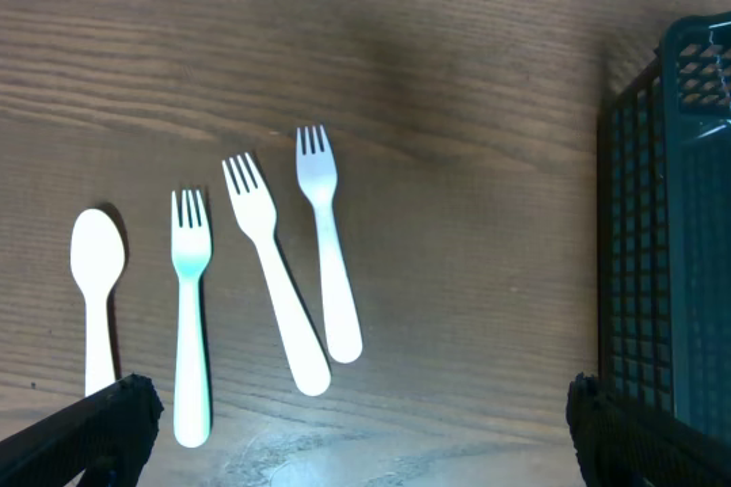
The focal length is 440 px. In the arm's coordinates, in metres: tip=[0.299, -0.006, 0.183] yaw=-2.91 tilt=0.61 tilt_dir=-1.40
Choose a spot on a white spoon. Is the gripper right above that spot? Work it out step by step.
White spoon: pixel (98, 244)
Going straight down, the gripper lands at: (343, 341)
Gap right in the image ≈ -0.160 m
Gap up in the image ≈ 0.058 m
Image right, in the arm's axes = (cos(yaw), sin(yaw)) = (cos(-2.91), sin(-2.91)) = (-0.973, -0.230)
Image up, in the arm's axes = (-sin(yaw), cos(yaw)) = (0.230, -0.973)
Move = gap right × image right + gap up × image up = -0.160 × (-0.973, -0.230) + 0.058 × (0.230, -0.973) = (0.169, -0.020) m
Target = tip + move = (0.299, -0.006) + (0.169, -0.020) = (0.468, -0.026) m
Length of the move = √(0.169² + (-0.020)²) = 0.170 m
Lined up (within 0.02 m)? 0.170 ≥ 0.02, so no
